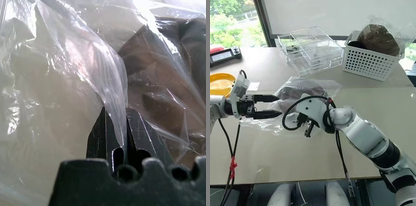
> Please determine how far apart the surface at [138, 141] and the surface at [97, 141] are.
roughly 17mm
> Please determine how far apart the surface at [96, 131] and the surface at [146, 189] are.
roughly 32mm
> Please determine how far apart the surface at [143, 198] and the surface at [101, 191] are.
roughly 12mm
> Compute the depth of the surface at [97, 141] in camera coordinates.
roughly 71mm
